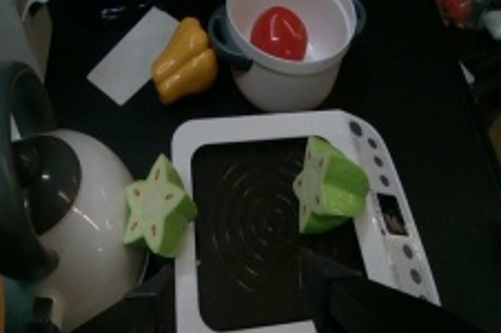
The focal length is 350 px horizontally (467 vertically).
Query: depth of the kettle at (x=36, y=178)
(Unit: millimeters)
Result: 198 millimeters from the camera.
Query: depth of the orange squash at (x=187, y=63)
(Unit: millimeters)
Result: 312 millimeters from the camera.
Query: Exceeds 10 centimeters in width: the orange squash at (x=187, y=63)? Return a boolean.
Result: false
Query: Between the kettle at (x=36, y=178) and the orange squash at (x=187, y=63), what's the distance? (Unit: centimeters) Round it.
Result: About 16 centimeters apart.
